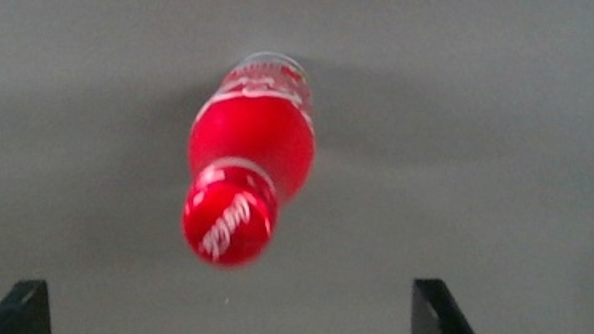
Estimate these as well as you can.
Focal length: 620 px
From the end effector fingertips to the bottle it is 6.1 centimetres.
